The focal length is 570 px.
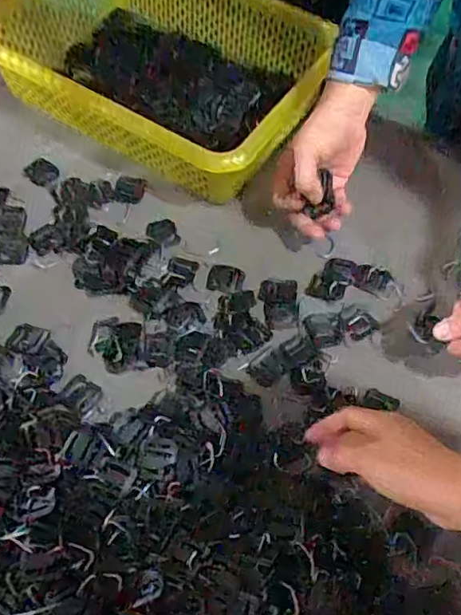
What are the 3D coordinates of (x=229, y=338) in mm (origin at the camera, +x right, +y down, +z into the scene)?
(-1, 31, 555)

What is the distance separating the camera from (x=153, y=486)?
17.98 inches

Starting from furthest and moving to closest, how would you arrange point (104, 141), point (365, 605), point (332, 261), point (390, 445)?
point (104, 141) → point (332, 261) → point (365, 605) → point (390, 445)

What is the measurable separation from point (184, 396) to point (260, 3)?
47.8cm

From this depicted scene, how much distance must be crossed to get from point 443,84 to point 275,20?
0.211 metres

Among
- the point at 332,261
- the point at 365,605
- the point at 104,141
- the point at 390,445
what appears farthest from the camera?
the point at 104,141

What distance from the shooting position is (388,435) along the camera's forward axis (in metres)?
0.383

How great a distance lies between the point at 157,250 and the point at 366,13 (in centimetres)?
29.6

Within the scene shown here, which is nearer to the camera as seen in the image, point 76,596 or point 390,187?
point 76,596

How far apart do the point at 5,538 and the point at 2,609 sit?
49 mm

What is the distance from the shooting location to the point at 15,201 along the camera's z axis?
64.9cm

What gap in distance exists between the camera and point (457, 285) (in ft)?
1.952

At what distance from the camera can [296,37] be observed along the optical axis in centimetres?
70.6

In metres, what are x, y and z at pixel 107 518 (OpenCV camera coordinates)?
(-0.095, 0.162, 0.434)

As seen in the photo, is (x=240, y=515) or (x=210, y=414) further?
(x=210, y=414)

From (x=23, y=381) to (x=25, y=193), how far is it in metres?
0.234

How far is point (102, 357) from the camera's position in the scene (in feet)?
1.791

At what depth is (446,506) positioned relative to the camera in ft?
1.122

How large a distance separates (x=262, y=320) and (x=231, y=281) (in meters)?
0.054

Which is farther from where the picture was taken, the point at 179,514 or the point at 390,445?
the point at 179,514

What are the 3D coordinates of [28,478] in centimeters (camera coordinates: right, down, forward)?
(-15.9, 13.5, 45.1)

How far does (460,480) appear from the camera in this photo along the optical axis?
0.341 m

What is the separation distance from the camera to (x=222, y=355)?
54.6 cm
